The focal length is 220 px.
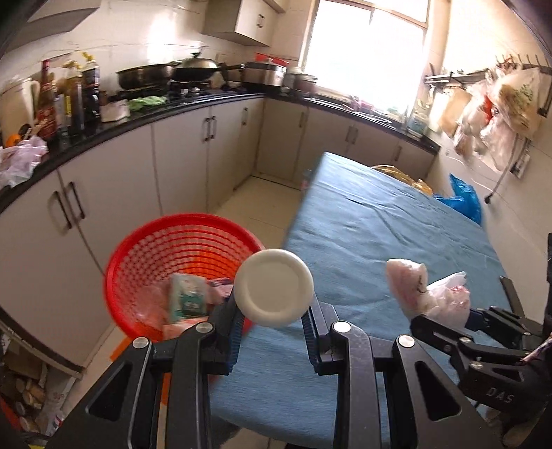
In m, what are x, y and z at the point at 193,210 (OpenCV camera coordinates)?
(-0.471, -0.083, 1.172)

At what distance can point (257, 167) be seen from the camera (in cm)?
190.2

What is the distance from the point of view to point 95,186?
0.483m

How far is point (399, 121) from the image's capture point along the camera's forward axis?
166.9 centimetres

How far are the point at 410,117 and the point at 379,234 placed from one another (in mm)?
1912

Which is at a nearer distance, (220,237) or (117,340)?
(220,237)

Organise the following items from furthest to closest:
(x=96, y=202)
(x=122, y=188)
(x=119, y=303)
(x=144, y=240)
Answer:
(x=122, y=188) → (x=96, y=202) → (x=144, y=240) → (x=119, y=303)

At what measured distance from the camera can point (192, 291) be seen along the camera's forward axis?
0.936ft

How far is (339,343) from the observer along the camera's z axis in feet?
0.236

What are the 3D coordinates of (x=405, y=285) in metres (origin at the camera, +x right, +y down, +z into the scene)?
(0.092, 0.043, 0.129)

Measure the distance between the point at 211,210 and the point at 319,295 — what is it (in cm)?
125.3

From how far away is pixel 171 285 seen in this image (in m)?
0.278

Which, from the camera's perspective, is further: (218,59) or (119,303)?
(218,59)

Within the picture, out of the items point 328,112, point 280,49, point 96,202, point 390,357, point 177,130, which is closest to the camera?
point 390,357

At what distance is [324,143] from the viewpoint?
158.8 centimetres

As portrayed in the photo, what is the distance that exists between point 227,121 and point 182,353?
128.5cm

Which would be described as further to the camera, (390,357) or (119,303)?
(119,303)

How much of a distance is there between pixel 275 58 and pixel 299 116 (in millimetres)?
612

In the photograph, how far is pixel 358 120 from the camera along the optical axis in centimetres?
140.0

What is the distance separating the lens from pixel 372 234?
36.2 centimetres

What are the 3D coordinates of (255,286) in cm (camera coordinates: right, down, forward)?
(-0.7, 2.3, 7.6)

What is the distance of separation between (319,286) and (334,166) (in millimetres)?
418

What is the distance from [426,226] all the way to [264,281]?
1.721 ft
